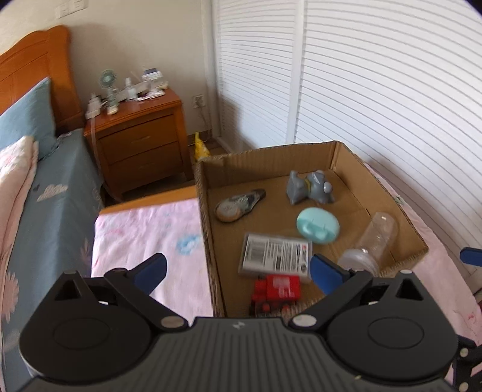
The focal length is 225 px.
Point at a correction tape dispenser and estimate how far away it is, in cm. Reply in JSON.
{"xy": [239, 204], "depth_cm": 32.9}
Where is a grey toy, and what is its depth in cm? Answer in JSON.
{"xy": [311, 189], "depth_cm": 32.2}
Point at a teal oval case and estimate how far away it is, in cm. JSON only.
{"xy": [317, 225], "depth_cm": 27.5}
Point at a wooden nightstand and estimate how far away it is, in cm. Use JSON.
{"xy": [139, 144], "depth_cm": 97.1}
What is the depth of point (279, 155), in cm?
36.0
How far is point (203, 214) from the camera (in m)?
0.26
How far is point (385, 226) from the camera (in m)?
0.24
